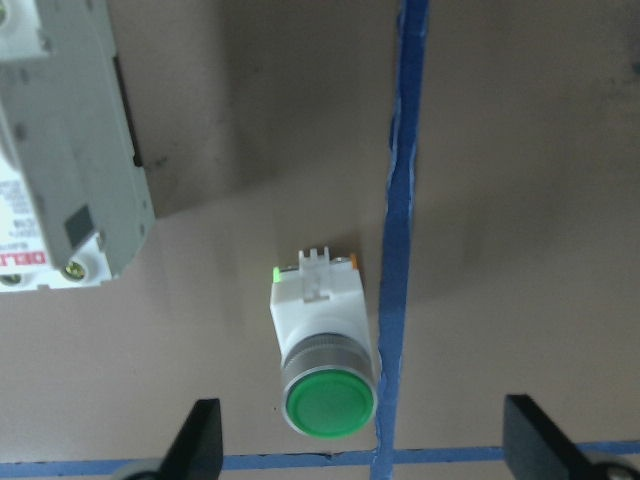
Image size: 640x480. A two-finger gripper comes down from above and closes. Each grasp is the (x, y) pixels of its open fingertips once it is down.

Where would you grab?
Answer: [[243, 337], [401, 327]]

